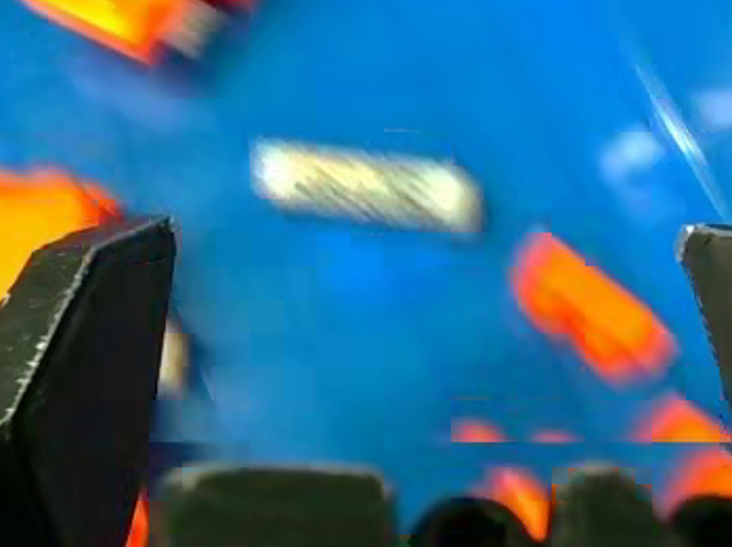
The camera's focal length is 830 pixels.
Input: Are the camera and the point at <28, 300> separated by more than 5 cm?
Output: Yes
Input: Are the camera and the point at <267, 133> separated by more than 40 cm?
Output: No
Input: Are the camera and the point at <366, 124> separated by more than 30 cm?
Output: No
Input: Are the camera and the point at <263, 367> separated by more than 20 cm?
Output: No
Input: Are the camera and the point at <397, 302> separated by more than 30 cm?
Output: No
